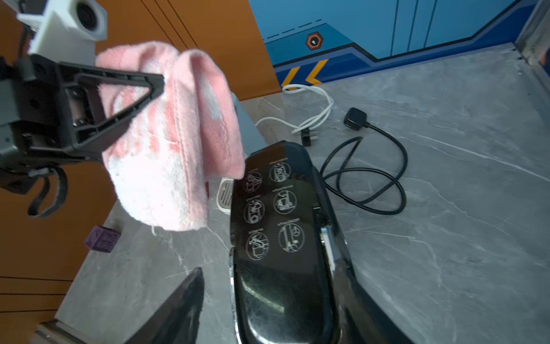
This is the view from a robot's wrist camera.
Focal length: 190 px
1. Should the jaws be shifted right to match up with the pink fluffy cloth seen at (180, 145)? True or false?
false
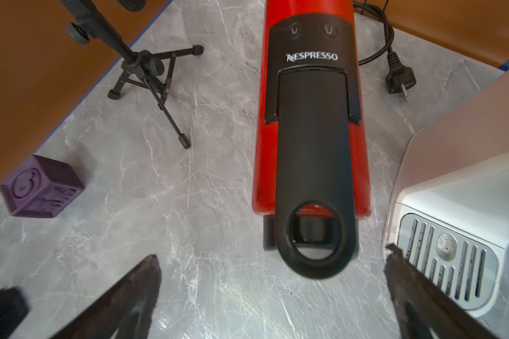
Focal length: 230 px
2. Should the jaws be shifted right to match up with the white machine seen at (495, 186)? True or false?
true
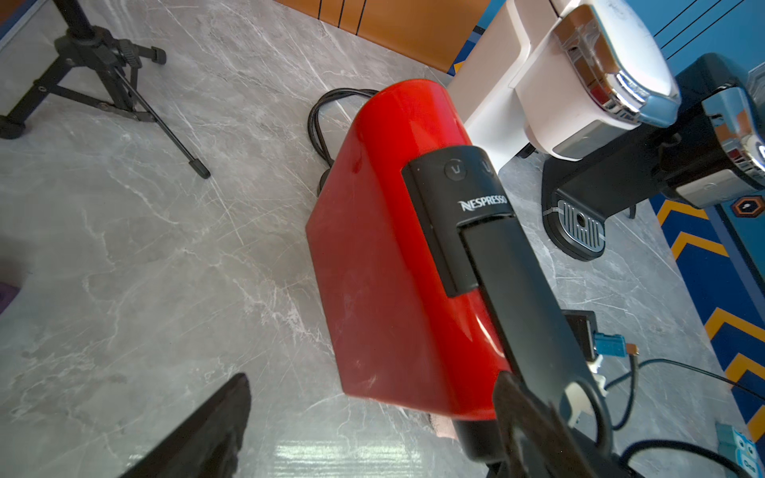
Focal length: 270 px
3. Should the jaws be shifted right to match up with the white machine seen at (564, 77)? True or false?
true
